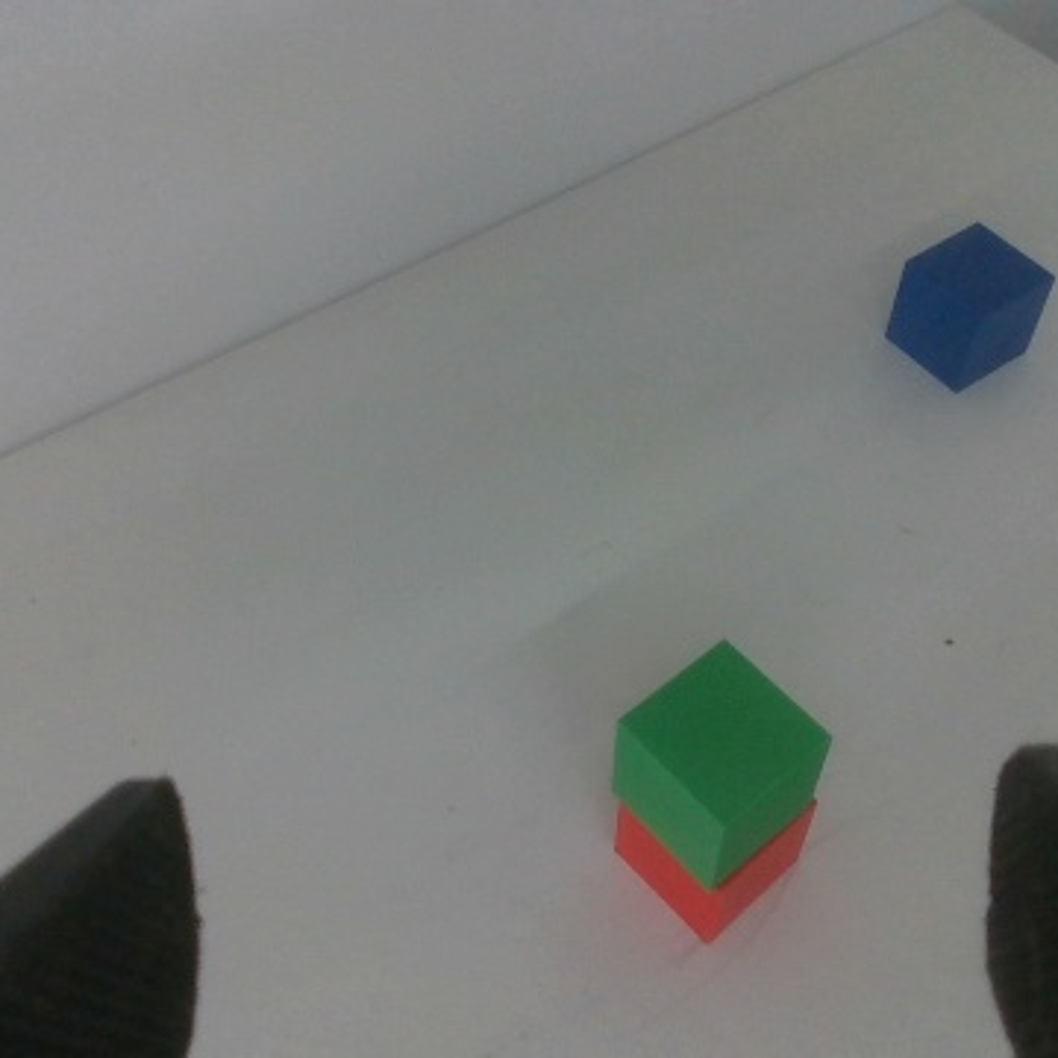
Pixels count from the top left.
If a cover slid in from the right edge of the image, would the green cube at (721, 747) be hidden before or after the blue cube at (977, 289)? Answer in JSON. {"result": "after"}
Using the usual image convention with the origin at the top-left corner, which has a smaller row index: the green cube at (721, 747) or the blue cube at (977, 289)? Answer in JSON. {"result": "the blue cube"}
After rotating the photo 90 degrees counterclockwise, is the green cube at (721, 747) lower or higher than the blue cube at (977, 289)? Answer in JSON. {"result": "lower"}
